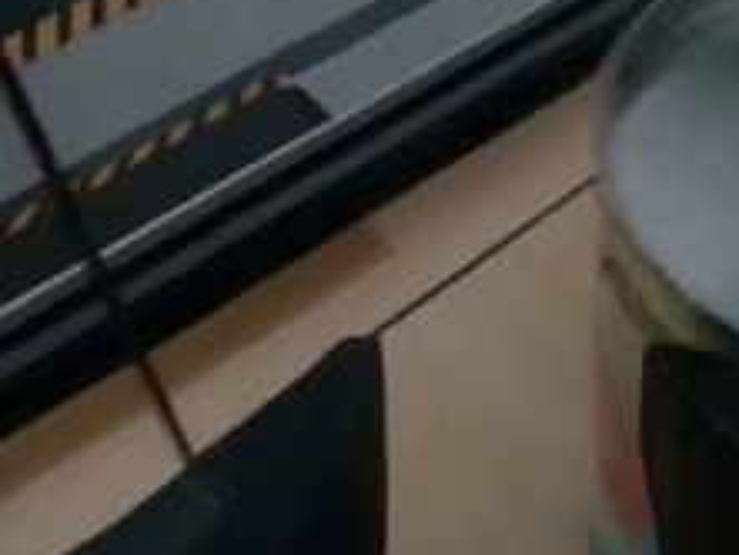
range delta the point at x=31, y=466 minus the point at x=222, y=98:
-137.0 cm.
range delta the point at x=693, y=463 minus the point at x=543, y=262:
-14.5 cm.
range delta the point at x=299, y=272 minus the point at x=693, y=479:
20.2 cm.
